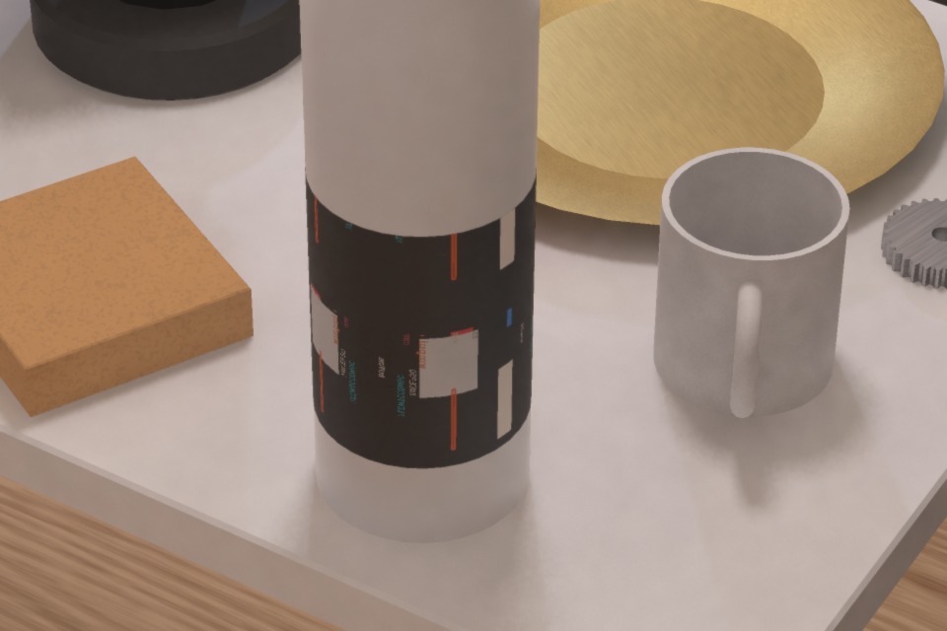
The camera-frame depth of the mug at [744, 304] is 1.27 metres.
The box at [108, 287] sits 1.35 metres from the camera.
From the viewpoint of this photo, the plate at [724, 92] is 1.51 metres away.
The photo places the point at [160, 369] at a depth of 1.35 metres.
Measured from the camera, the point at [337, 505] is 1.28 metres away.
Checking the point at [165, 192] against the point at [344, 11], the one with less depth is the point at [344, 11].
